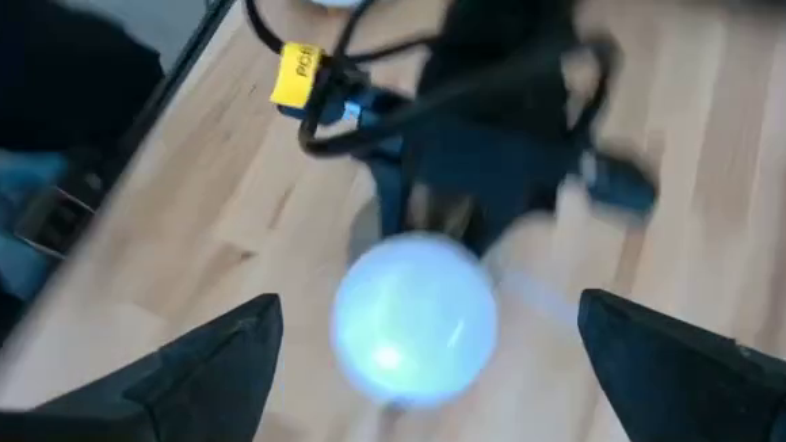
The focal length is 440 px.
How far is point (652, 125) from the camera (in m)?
0.38
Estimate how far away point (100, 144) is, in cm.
37.1
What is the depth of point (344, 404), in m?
0.31
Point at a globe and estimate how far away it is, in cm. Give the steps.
Location: (414, 332)
Endpoints: (414, 233), (414, 406)
Span in the image = 406 - 233 = 173 px
Actual span ~ 6.1 cm
Depth = focal length * actual span / span in the image = 440 * 6.1 / 173 = 15.5 cm
